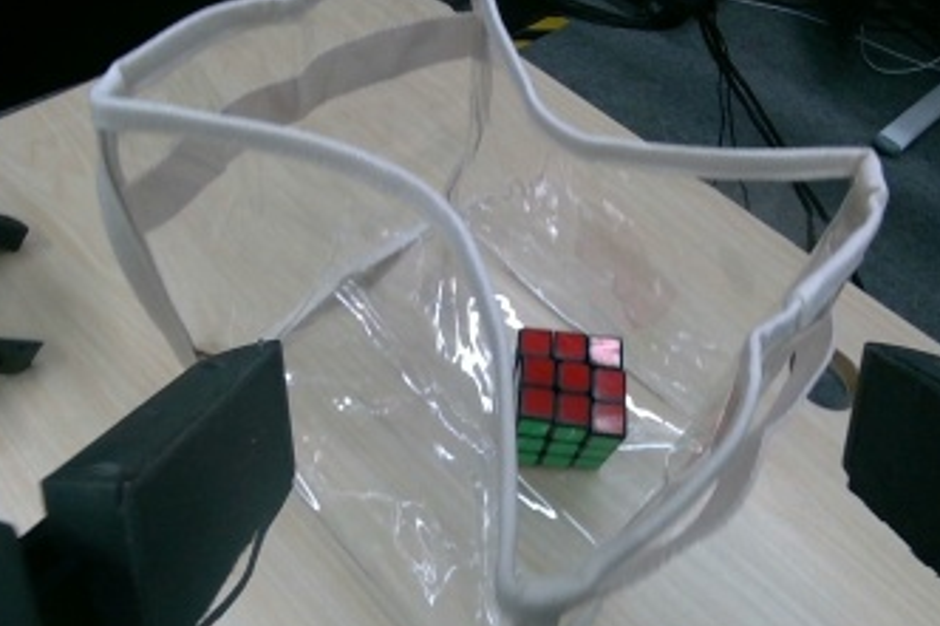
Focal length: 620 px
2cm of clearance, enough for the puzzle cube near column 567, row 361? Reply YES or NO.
NO
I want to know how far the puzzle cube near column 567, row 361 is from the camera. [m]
0.32
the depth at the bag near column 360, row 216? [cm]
44
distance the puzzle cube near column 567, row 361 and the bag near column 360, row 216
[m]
0.20
